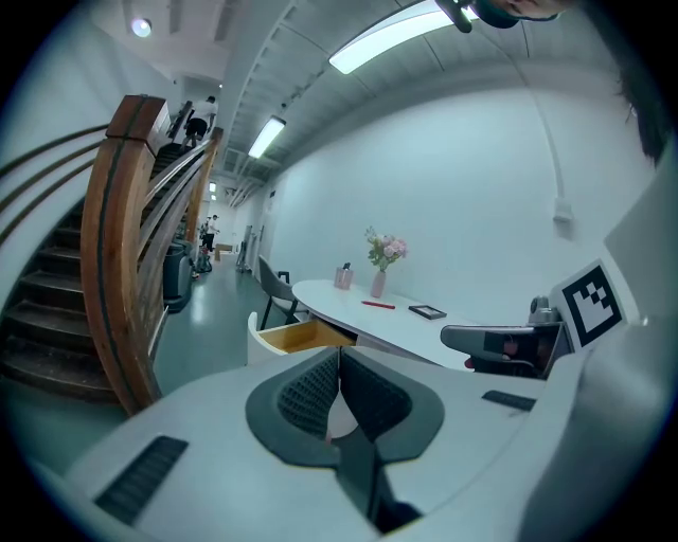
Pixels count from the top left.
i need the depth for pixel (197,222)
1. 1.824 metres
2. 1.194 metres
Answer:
1.
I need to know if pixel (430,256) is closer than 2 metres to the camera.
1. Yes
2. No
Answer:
1.
